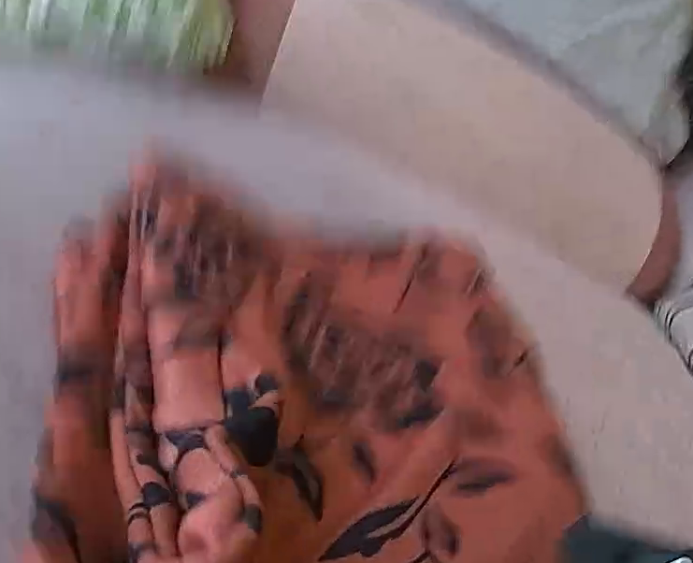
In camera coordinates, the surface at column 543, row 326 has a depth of 0.535 m.
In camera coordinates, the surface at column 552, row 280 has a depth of 0.683 m.
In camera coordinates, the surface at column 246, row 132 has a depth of 0.576 m.
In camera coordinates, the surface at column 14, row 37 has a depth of 0.456 m.
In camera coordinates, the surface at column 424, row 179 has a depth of 0.747 m.
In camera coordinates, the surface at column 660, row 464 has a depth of 0.457 m.
